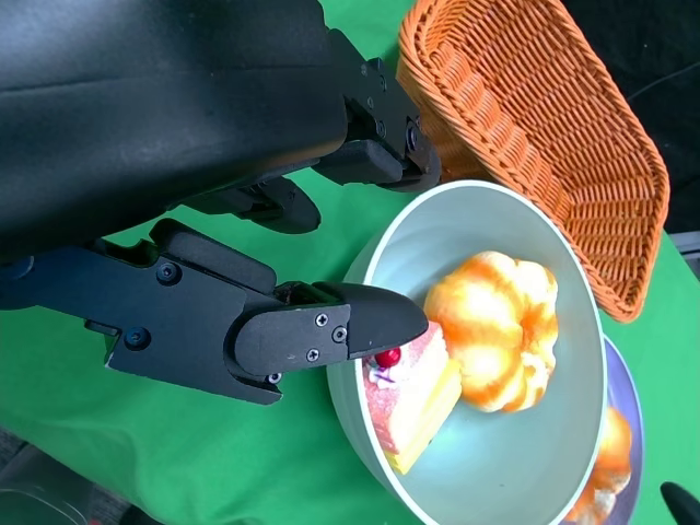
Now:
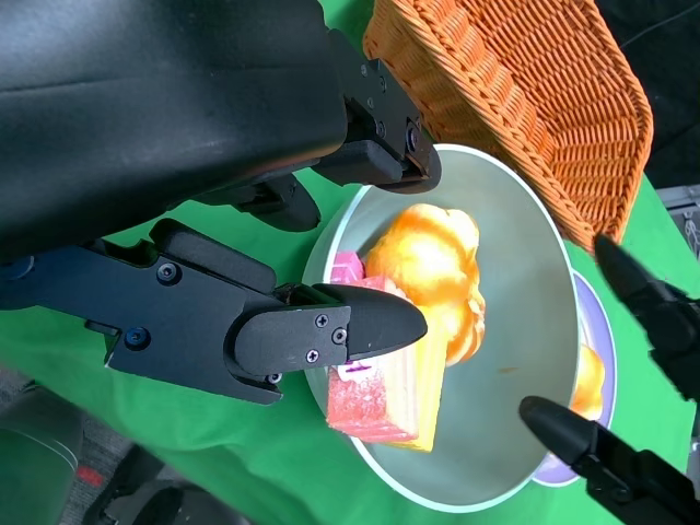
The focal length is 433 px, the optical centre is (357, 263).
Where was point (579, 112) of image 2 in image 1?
[594, 170]
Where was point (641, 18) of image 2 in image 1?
[648, 72]
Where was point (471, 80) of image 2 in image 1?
[492, 151]
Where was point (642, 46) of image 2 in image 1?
[650, 98]
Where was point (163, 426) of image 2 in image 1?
[183, 501]
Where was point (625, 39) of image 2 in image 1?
[632, 92]
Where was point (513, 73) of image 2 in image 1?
[528, 133]
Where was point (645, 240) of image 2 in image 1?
[664, 292]
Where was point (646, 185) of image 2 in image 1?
[663, 237]
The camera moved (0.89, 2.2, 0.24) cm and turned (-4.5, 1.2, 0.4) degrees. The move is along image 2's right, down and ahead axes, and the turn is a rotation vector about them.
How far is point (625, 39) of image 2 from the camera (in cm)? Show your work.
Same point in image 1: (632, 92)
Lens distortion: small
Corrected for the turn = (632, 92) rotated by (4.5, -1.2, -0.4) degrees = (627, 52)
Disparity in y = 52 − 39 = 13 px
Pixels from centre = 52 − 263 = -211 px
Depth = (focal length × move down − pixels from centre × move ahead) / disparity = (433 × 2.2 − (-211) × 0.24) / 13 = (952.6 − (-50.64)) / 13 = 1003.24 / 13 = 77.2 cm
